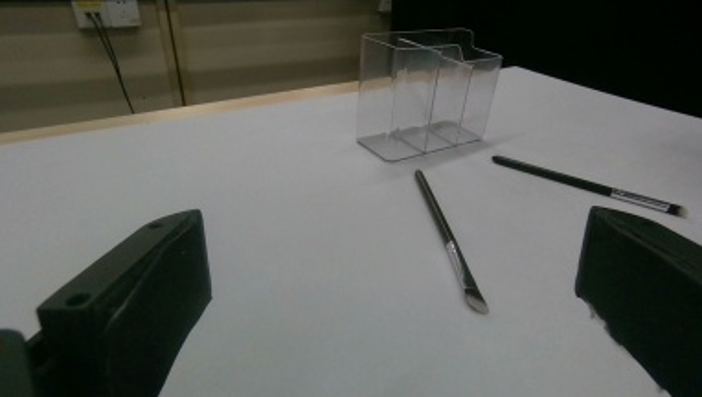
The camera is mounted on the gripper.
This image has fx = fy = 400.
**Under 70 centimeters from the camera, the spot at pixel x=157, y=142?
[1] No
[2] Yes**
2

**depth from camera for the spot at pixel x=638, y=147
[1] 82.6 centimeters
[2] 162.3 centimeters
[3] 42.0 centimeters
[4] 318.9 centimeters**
3

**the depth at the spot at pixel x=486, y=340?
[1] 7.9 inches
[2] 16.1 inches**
1

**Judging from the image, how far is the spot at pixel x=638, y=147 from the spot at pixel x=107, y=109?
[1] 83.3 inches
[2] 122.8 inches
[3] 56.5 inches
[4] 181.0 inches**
3

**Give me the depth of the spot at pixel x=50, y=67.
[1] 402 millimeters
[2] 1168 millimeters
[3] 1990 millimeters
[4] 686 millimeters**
2

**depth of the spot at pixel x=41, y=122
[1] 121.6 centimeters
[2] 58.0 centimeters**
1

